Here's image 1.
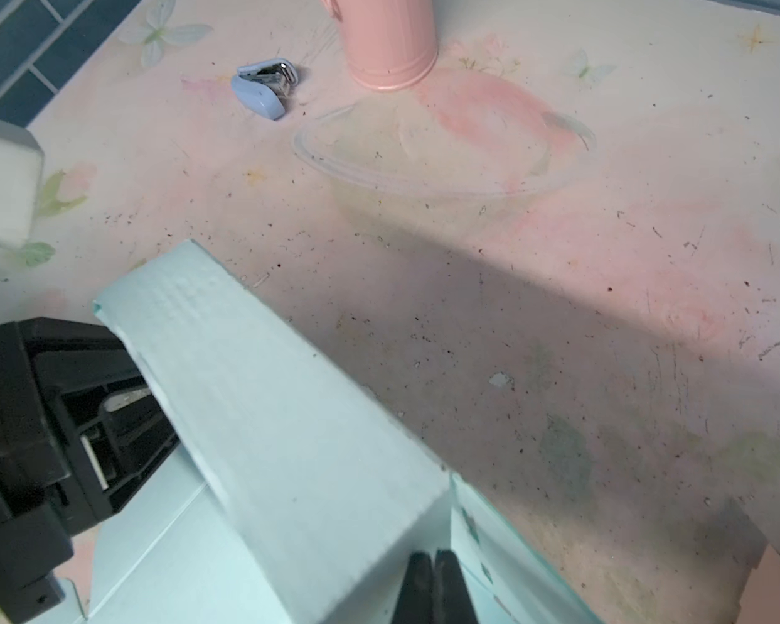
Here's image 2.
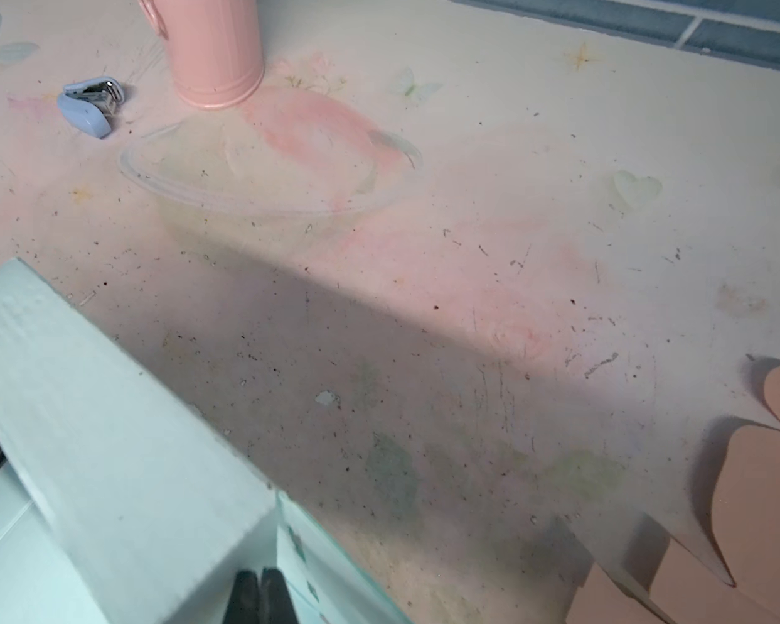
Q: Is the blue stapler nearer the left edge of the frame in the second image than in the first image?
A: yes
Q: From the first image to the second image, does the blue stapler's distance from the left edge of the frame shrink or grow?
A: shrink
